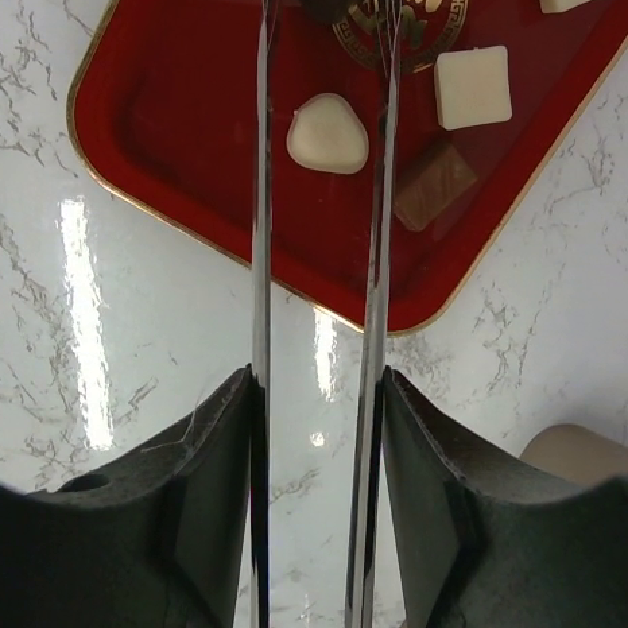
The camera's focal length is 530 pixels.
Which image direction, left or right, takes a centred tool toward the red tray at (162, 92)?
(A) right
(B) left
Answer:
B
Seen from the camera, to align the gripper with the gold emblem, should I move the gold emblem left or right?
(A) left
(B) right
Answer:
A
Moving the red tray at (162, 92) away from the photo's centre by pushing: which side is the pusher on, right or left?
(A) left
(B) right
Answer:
B
